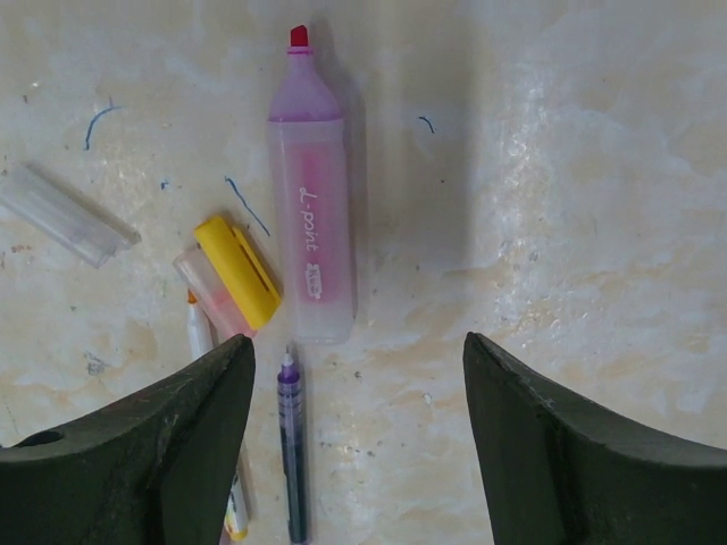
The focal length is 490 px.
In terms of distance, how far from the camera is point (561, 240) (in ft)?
0.546

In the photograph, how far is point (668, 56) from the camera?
0.140 meters

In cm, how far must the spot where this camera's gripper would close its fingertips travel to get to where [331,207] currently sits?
4.3

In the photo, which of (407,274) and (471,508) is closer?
(407,274)

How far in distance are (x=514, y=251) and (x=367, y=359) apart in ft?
0.228

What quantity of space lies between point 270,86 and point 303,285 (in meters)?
0.064

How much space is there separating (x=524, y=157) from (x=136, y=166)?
0.420 feet

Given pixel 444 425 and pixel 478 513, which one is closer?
pixel 444 425

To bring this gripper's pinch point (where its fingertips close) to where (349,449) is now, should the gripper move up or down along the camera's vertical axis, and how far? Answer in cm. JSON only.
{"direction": "down", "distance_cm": 5.6}

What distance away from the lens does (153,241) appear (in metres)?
0.178

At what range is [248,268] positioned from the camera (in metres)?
0.173

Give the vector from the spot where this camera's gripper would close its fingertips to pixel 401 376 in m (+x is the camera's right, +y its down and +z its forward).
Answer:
(0.017, 0.020, 0.047)

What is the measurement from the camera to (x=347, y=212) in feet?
0.519

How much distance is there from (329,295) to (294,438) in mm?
72

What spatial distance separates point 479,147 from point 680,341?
10.7 centimetres

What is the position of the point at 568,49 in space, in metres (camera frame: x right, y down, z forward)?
(0.060, -0.065, 0.141)

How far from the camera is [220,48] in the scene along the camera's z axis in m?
0.148

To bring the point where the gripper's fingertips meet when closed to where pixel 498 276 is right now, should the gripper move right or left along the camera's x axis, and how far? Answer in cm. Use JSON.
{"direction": "right", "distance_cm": 4.9}

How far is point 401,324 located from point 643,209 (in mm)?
92

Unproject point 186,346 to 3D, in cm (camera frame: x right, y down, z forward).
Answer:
(-7.0, 3.0, 19.7)

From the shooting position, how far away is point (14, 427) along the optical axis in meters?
0.224

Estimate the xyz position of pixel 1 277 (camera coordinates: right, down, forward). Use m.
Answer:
(-0.139, 0.002, 0.189)

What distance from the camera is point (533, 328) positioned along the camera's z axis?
18.2cm

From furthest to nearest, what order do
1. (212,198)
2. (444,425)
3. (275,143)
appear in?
(444,425) > (212,198) > (275,143)

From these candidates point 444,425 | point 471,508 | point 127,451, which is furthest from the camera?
point 471,508

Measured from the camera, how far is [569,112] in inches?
5.86

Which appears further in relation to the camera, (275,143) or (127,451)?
(275,143)
